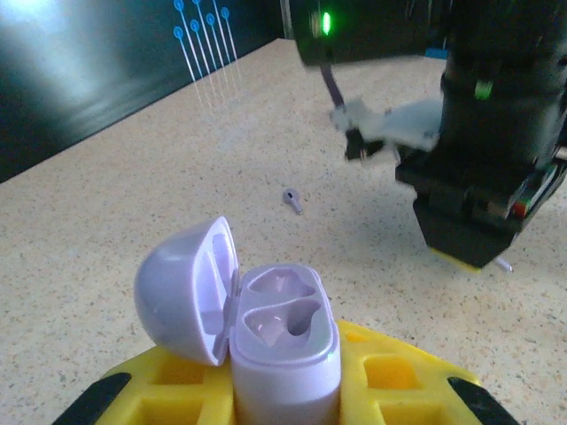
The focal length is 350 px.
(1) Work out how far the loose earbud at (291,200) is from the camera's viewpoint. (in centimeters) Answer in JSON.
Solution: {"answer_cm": 34.6}
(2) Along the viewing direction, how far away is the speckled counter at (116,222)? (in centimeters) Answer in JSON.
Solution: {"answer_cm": 37.3}
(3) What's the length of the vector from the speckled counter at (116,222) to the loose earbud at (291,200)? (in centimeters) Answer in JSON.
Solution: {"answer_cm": 19.3}
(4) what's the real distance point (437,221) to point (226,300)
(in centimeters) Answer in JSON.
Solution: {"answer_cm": 17.6}
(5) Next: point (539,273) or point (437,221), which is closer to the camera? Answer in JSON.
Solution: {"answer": "point (437,221)"}
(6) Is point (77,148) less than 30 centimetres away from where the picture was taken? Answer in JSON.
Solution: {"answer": false}
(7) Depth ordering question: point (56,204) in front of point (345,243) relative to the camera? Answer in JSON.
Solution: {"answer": false}
